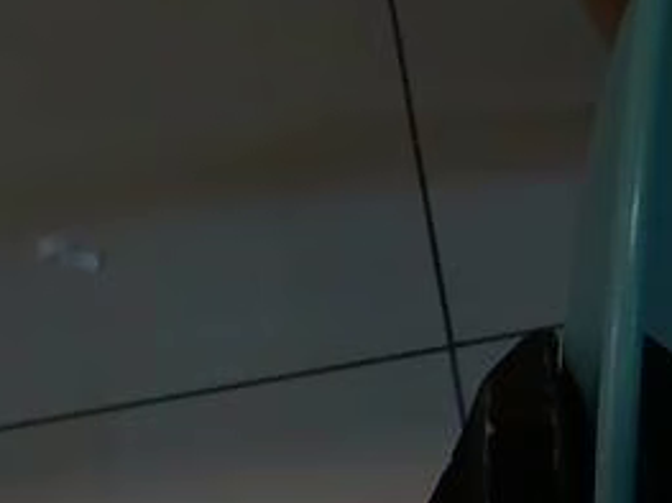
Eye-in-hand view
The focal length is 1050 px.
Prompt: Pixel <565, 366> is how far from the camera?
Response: 0.093 metres

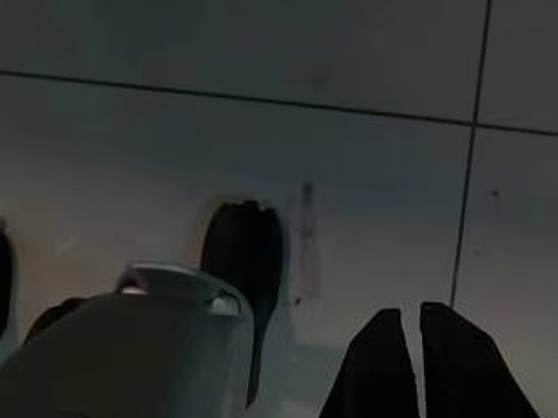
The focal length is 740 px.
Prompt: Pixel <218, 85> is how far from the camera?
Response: 0.656 metres

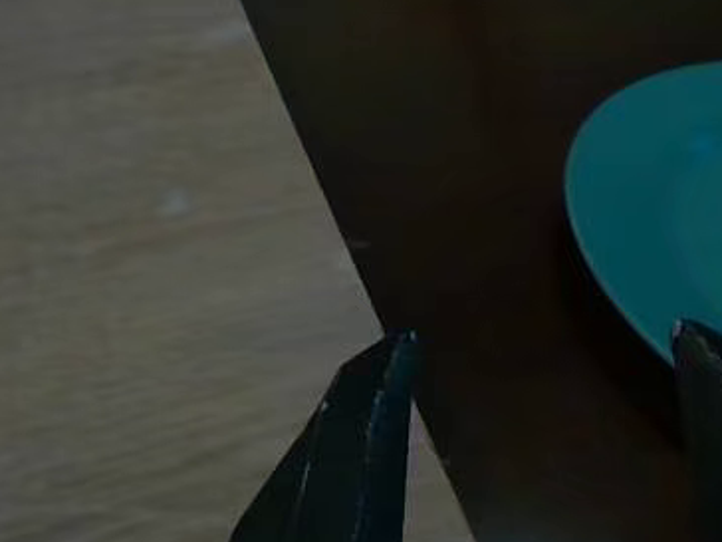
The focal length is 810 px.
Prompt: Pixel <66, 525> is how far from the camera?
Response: 0.164 metres

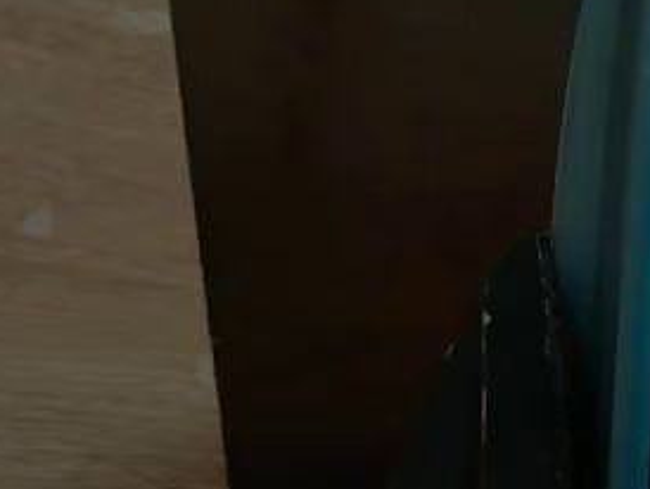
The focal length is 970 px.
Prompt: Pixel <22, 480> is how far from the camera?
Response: 0.203 metres

